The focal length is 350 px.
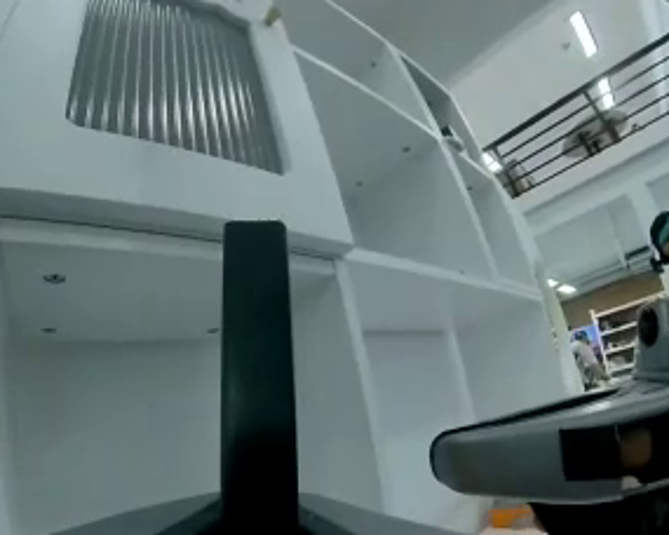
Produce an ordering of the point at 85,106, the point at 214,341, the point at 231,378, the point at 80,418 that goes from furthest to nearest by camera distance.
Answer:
the point at 214,341 → the point at 80,418 → the point at 85,106 → the point at 231,378

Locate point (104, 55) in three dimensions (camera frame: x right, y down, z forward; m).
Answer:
(-0.169, -0.177, 0.227)

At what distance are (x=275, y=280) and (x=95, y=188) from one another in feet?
0.494

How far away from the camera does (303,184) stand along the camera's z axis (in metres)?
0.299

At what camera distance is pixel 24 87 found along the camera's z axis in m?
0.164

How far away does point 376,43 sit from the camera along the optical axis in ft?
2.684

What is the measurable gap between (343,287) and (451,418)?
644 millimetres

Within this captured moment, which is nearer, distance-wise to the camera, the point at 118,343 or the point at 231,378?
the point at 231,378

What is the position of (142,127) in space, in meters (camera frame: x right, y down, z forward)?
(-0.129, -0.103, 0.221)

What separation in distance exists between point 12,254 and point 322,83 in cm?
48.1

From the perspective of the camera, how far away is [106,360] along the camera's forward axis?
34.8cm

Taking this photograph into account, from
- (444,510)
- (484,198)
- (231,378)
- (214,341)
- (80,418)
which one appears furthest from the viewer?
(484,198)

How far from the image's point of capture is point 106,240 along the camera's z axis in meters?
0.185

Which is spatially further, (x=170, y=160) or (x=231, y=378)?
(x=170, y=160)

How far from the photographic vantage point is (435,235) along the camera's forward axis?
74.3cm

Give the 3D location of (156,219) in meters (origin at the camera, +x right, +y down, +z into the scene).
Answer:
(-0.108, -0.033, 0.202)

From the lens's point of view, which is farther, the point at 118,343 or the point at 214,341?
the point at 214,341

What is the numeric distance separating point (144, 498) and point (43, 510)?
0.116m

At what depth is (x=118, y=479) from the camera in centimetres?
30.2

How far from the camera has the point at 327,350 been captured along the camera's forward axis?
322 millimetres

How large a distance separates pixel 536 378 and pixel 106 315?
91.0 cm

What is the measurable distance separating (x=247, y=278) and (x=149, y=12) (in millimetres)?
352

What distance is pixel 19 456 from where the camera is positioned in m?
0.240
